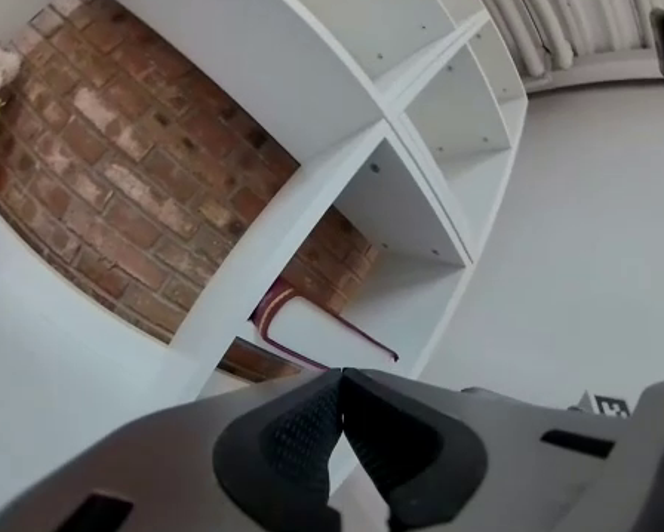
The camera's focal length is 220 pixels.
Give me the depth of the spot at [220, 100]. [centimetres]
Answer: 36.8 centimetres
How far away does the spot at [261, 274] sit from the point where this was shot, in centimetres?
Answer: 17.4 centimetres
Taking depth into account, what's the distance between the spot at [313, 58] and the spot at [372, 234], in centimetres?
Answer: 32.4 centimetres
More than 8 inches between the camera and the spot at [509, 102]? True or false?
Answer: true
